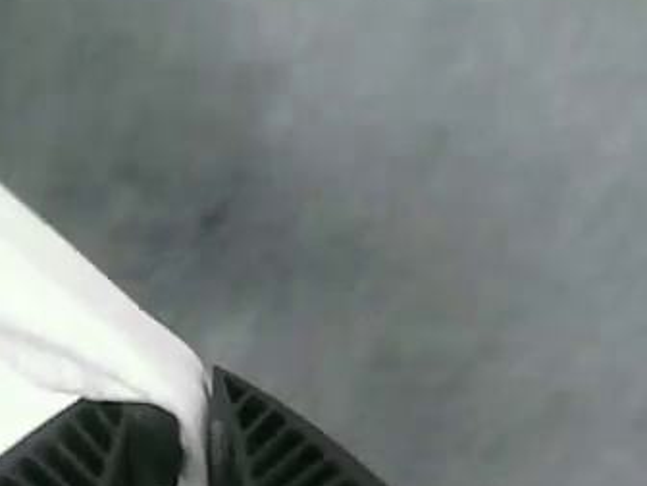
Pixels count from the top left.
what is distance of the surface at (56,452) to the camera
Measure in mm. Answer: It's about 106 mm away.
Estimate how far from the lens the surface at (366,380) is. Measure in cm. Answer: About 32.9 cm from the camera.
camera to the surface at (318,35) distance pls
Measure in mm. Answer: 358 mm or so.
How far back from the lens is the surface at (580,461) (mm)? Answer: The camera is 351 mm from the surface at (580,461).
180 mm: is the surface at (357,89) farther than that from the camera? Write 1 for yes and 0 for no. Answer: 1
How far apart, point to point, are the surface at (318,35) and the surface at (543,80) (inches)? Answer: Just about 4.1 in.
